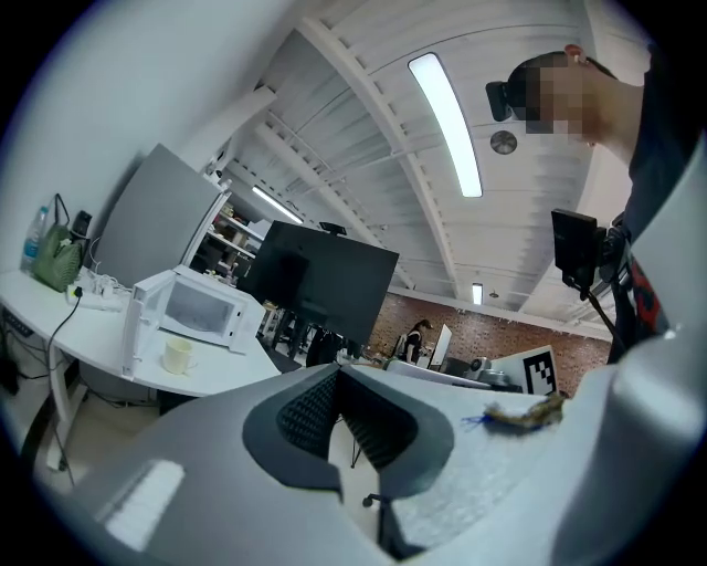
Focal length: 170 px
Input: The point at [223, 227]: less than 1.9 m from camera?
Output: nope
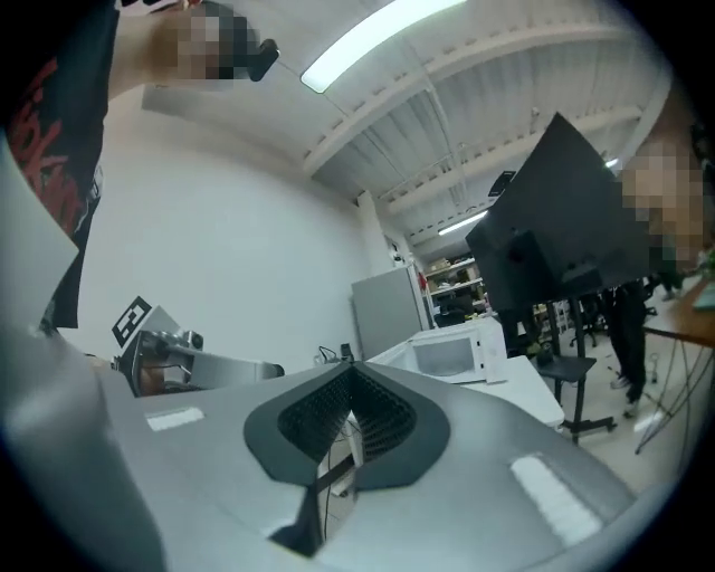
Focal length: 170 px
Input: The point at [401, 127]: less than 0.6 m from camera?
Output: nope
